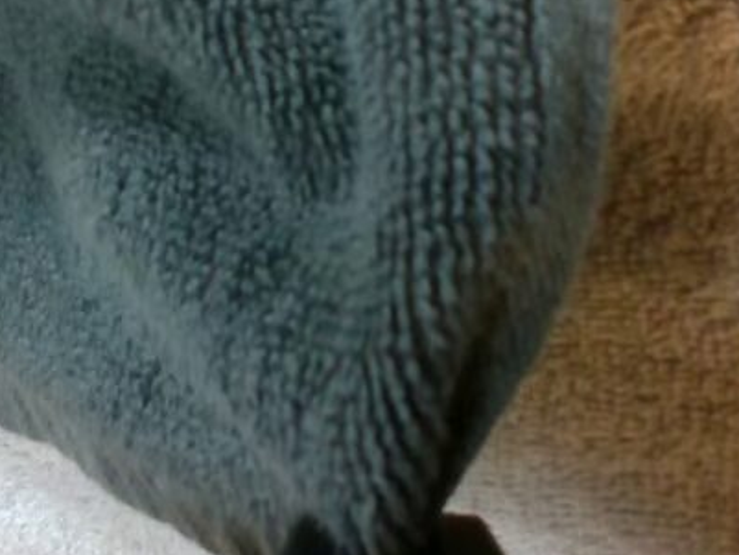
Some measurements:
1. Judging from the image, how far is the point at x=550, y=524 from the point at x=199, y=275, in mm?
89 millimetres
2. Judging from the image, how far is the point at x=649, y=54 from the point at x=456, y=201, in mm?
70 millimetres
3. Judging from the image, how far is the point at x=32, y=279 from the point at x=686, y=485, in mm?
107 millimetres
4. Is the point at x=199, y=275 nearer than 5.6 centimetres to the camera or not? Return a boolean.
False
